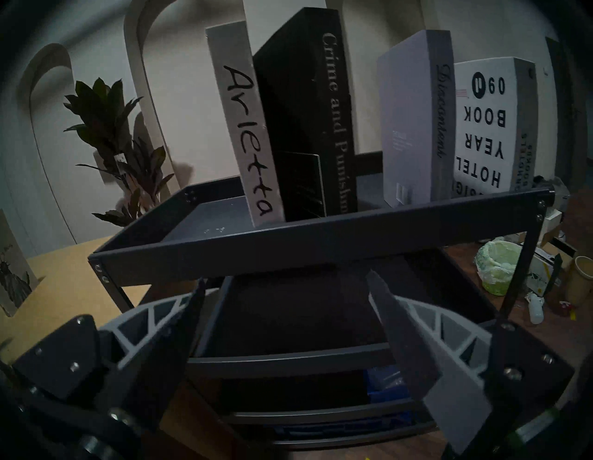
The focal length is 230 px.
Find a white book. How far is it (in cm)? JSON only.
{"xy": [229, 47], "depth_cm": 19.1}
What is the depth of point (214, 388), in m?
0.57
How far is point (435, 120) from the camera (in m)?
0.21
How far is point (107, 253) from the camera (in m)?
0.29
